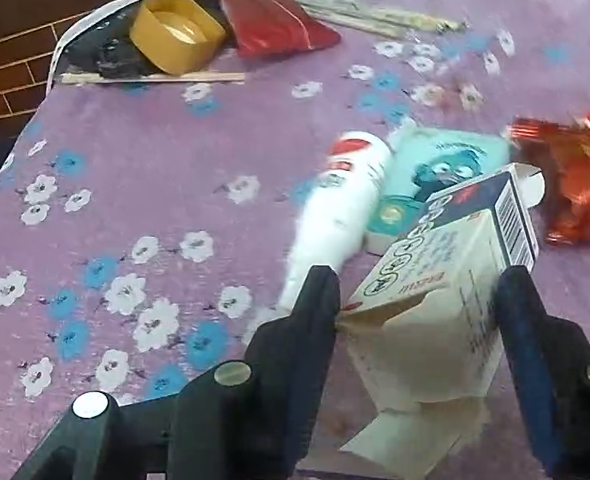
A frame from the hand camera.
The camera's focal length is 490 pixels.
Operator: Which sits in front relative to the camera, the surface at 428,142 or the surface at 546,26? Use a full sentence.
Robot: Comparing the surface at 428,142 with the surface at 546,26, the nearer to the camera is the surface at 428,142.
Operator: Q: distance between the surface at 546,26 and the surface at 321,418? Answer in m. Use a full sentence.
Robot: Between the surface at 546,26 and the surface at 321,418, the distance is 0.356 meters.
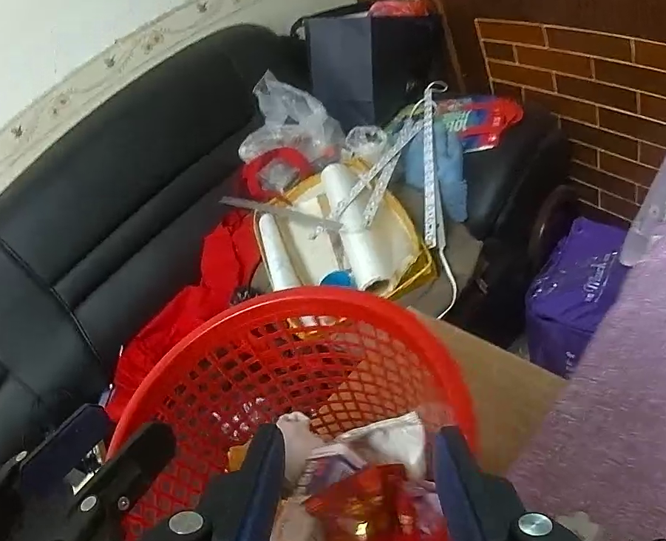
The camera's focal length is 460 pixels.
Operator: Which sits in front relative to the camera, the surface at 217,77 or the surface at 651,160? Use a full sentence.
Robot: Comparing the surface at 217,77 with the surface at 651,160, the nearer to the camera is the surface at 651,160.
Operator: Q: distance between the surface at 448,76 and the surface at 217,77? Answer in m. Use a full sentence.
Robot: Between the surface at 448,76 and the surface at 217,77, the distance is 0.567 meters.
